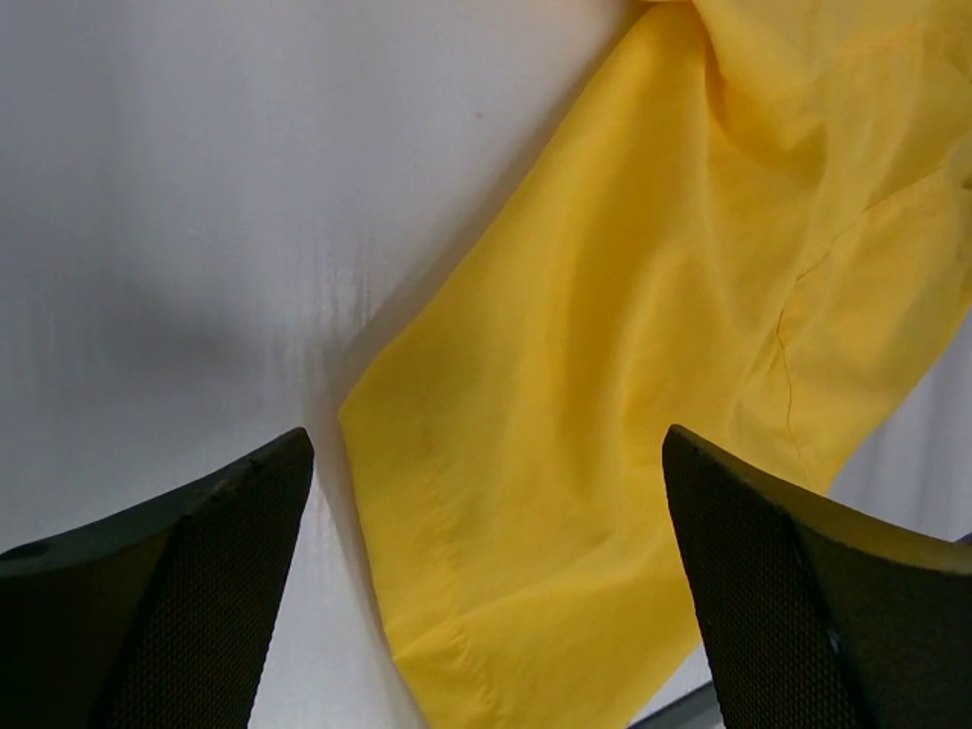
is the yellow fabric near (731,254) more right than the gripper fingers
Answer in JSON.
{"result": true}
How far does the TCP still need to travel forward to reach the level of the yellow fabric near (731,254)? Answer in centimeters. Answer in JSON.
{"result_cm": 9.1}
